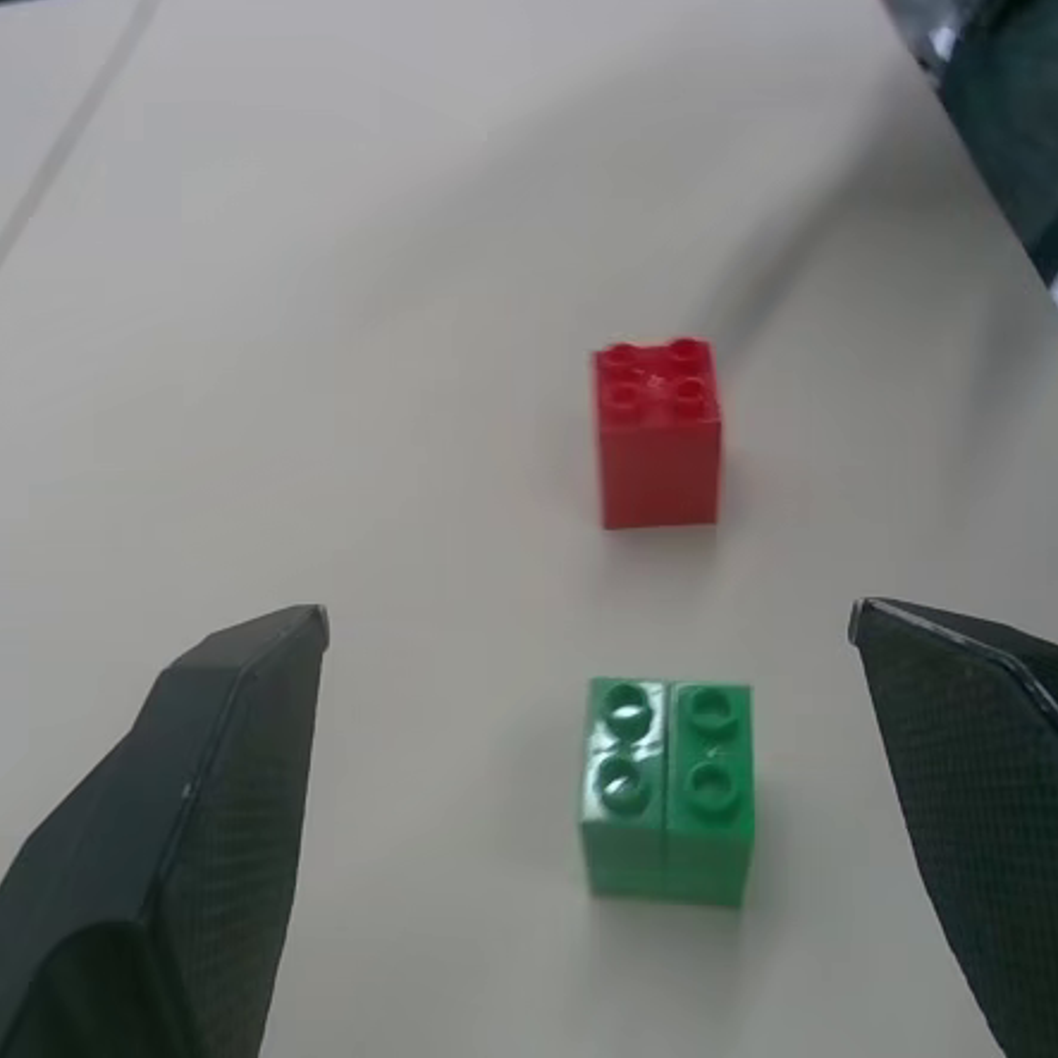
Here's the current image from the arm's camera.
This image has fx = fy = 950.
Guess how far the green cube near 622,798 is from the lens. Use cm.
~17cm
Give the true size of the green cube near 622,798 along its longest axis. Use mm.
~42mm
